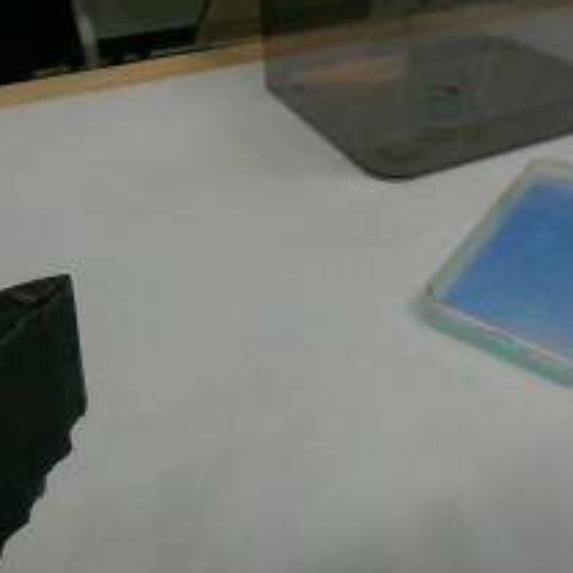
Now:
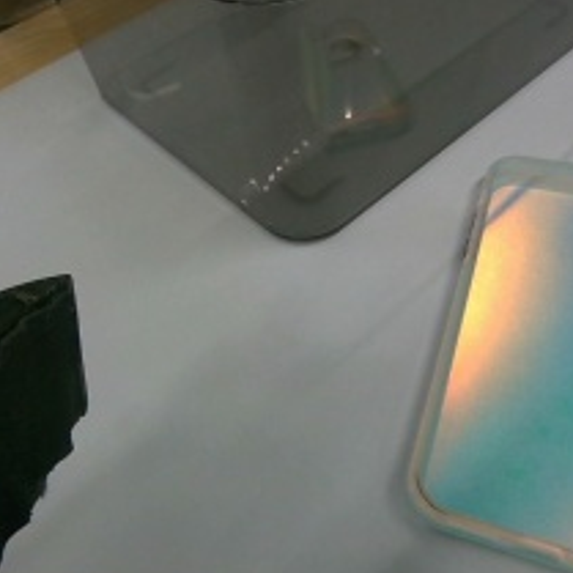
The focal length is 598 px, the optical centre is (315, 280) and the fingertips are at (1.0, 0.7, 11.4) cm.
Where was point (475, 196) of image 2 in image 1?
[515, 179]
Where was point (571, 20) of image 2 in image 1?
out of view
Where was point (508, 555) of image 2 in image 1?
[482, 348]
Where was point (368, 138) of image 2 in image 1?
[448, 138]
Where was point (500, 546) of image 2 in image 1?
[476, 339]
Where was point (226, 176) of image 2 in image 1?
[342, 137]
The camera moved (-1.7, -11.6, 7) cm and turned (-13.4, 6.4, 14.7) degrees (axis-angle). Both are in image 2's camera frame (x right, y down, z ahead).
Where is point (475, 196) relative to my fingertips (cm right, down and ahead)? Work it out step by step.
Same point in image 1: (515, 179)
Lens distortion: small
With the camera's turn undone = (515, 179) rotated by (13.4, -6.4, -14.7) degrees = (404, -10)
Shift in y = -10 - 196 = -206 px
Pixels from centre = -10 - 280 = -290 px
Depth = (focal length * move down - pixels from centre * move ahead) / shift = (598 * (-11.6) - (-290) * 7) / (-206) = (-6936.8 - (-2030)) / (-206) = -4906.8 / (-206) = 23.8 cm
Right of the camera = (x - centre x) * depth / focal length = (475 - 315) * 23.8 / 598 = 6.4 cm
Down from the camera = (y - centre y) * depth / focal length = (196 - 280) * 23.8 / 598 = -3.3 cm
Offset = (right, down, depth) - fingertips = (6.4, -3.3, 23.8) - (1.0, 0.7, 11.4) = (5.4, -4.0, 12.4) cm
Between the fingers? no
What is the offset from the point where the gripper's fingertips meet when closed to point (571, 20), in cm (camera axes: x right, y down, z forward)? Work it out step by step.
Same point in image 1: out of view, so can't triangulate
Depth by eye ~ 27.1 cm
Right of the camera ~ 11.7 cm
Down from the camera ~ -11.9 cm
Offset = (right, down, depth) - fingertips = (11.7, -11.9, 27.1) - (1.0, 0.7, 11.4) = (10.7, -12.6, 15.7) cm
Between the fingers? no
